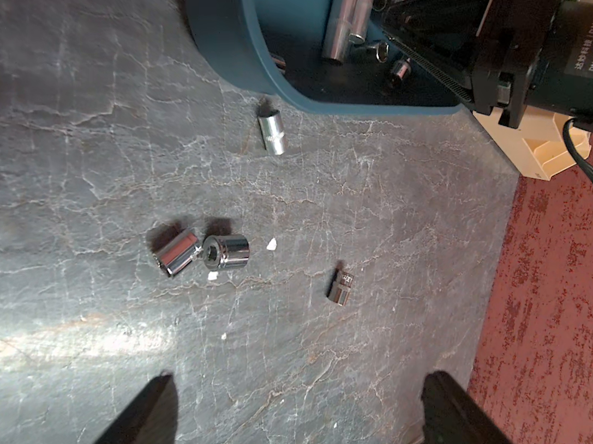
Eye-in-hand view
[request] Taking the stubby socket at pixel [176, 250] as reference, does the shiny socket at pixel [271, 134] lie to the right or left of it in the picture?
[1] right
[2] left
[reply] 1
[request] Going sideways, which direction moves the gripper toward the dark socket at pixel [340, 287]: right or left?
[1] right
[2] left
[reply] 1
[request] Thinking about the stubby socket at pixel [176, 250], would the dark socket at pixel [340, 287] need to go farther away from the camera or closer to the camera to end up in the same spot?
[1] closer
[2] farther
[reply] 1
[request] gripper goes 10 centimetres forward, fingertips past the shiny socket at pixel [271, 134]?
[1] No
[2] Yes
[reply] 1
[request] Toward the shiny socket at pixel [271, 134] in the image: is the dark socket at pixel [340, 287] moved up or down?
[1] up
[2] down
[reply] 1
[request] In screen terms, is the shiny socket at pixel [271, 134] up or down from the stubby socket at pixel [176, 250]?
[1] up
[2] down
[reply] 1
